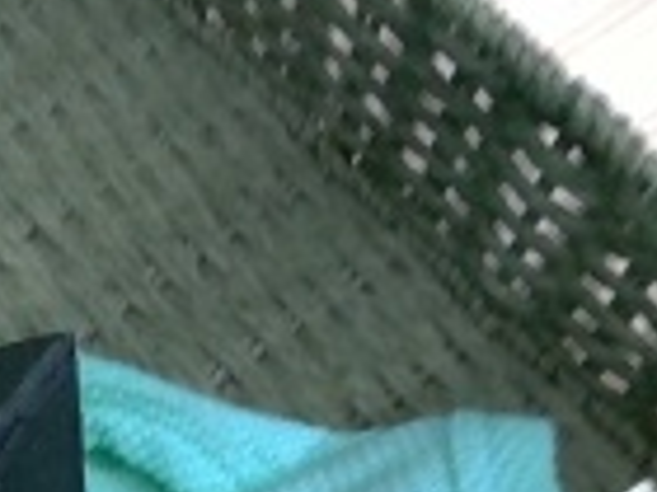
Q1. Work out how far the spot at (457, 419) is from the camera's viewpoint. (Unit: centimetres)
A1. 15.8 cm

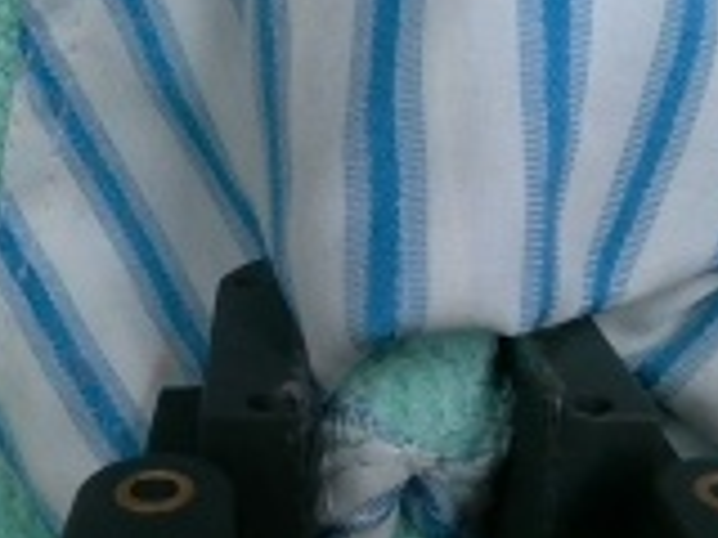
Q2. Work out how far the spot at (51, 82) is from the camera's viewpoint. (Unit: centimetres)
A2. 9.6 cm

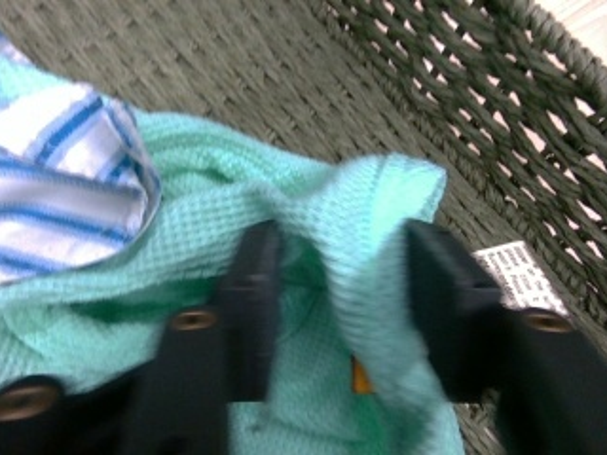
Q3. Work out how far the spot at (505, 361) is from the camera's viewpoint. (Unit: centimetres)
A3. 6.9 cm

